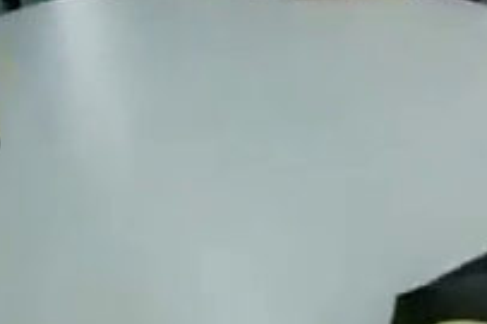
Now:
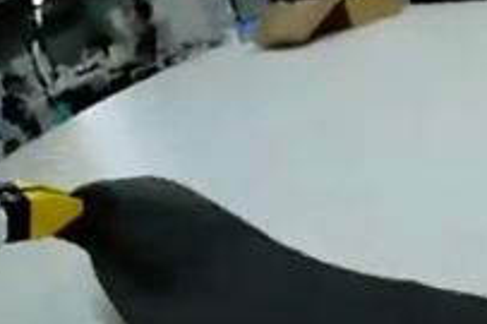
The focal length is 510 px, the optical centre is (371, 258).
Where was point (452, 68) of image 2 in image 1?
[436, 62]
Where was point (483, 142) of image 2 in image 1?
[445, 148]
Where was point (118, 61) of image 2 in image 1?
out of view
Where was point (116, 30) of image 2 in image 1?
out of view
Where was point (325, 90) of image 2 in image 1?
[303, 45]
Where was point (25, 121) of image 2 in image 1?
out of view
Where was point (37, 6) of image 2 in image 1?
out of view
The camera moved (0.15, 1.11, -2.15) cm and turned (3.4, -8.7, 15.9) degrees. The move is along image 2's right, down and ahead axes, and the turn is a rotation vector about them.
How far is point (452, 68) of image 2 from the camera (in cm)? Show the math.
In image 1: (436, 62)
Lens distortion: too large to triangulate
Estimated depth ≈ 63.4 cm
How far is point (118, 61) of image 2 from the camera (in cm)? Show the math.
In image 1: out of view, so can't triangulate
Estimated depth ≈ 436.8 cm
